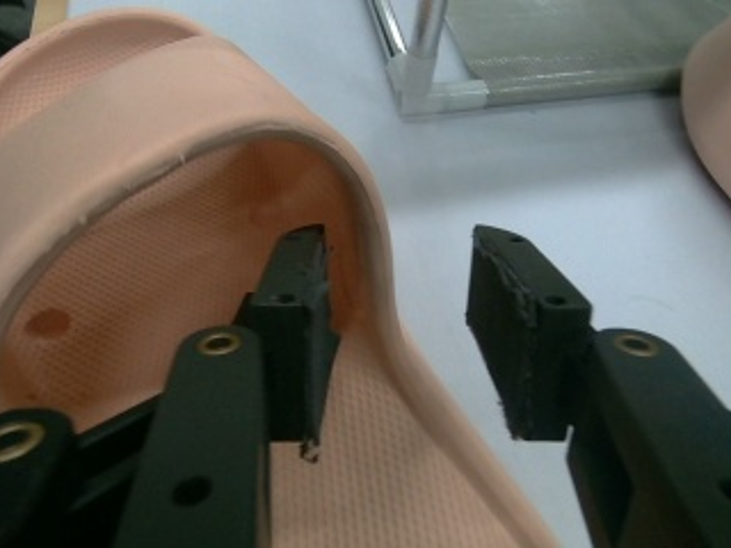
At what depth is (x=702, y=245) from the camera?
17.8 centimetres

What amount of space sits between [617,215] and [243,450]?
172 mm

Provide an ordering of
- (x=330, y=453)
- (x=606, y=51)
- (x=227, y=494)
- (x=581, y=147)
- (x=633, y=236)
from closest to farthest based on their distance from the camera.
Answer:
(x=227, y=494) < (x=330, y=453) < (x=633, y=236) < (x=581, y=147) < (x=606, y=51)

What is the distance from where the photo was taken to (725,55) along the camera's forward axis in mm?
182

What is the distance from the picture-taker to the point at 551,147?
198 millimetres

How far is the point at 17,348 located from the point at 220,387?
0.296 ft

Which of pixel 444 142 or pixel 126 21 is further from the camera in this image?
pixel 444 142

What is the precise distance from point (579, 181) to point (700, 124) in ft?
0.172

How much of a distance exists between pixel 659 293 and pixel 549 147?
0.230 ft

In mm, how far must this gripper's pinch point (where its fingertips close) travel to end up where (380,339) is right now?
11

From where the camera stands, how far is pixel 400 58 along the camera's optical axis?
200 mm

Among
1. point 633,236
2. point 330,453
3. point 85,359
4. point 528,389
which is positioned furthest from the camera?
point 633,236

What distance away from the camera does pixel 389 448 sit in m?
0.108

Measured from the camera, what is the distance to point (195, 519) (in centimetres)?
4.7

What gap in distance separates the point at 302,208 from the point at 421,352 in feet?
0.189

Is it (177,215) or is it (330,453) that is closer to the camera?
(330,453)

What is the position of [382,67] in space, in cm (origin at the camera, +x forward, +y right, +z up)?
(21.6, 0.7, 9.0)

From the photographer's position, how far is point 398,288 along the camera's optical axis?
164mm

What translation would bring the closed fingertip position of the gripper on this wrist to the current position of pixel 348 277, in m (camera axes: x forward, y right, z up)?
(0.002, -0.014, 0.007)

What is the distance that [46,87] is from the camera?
0.455ft

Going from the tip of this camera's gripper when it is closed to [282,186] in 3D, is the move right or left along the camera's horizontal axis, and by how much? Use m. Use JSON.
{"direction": "left", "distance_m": 0.034}

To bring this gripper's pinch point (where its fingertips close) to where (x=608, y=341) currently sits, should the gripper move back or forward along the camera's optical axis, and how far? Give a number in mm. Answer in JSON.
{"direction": "back", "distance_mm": 39}

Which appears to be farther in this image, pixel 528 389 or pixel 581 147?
pixel 581 147

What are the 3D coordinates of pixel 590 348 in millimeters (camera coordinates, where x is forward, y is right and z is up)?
(75, 34, -11)

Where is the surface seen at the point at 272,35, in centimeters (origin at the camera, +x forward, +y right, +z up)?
(22.3, -4.2, 10.8)

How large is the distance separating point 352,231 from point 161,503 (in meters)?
0.066

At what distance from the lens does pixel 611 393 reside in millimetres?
66
